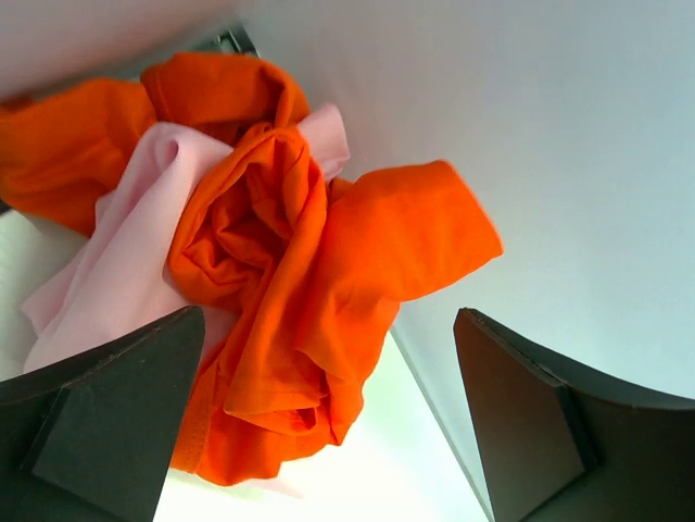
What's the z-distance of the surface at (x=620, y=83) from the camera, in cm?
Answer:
Maybe 29.2cm.
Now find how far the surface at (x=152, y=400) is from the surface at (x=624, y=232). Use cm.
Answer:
Close to 38.1cm.
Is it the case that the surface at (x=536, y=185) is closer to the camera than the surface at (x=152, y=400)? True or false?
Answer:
false
